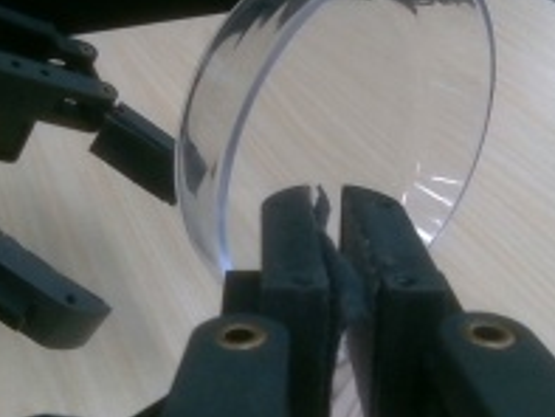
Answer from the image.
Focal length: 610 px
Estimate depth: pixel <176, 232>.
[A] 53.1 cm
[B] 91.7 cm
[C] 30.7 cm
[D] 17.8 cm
[C] 30.7 cm
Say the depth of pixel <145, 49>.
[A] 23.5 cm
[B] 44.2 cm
[B] 44.2 cm
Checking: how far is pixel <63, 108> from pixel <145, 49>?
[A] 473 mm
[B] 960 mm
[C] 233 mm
[C] 233 mm
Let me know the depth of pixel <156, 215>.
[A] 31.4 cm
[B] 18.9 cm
[A] 31.4 cm
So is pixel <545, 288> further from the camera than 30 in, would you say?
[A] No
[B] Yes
[A] No
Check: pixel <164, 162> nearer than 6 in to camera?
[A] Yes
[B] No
[B] No
